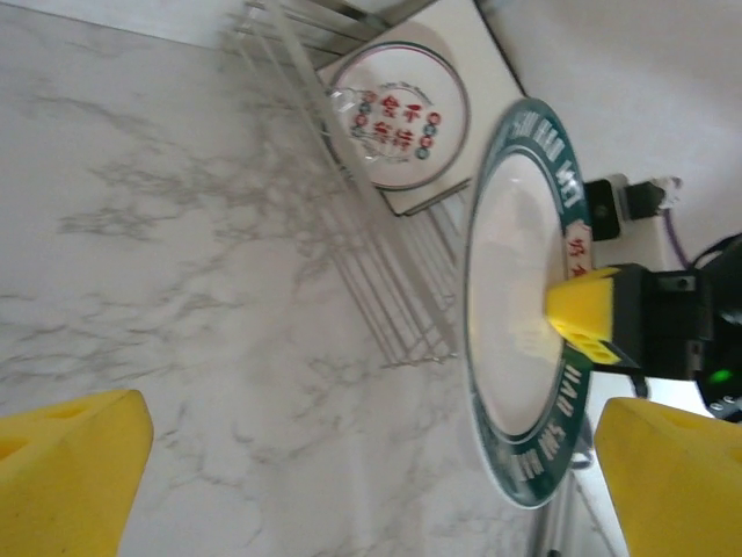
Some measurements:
**Question:** Along the direction of approach, how far does the round plate near (529, 243) lie ahead of the tips?
A) 0.218 meters
B) 0.322 meters
C) 0.147 meters
**Answer:** C) 0.147 meters

**Question:** Horizontal alignment with the round plate near (529, 243) requires moving which way, left or right?
A) right
B) left
**Answer:** A) right

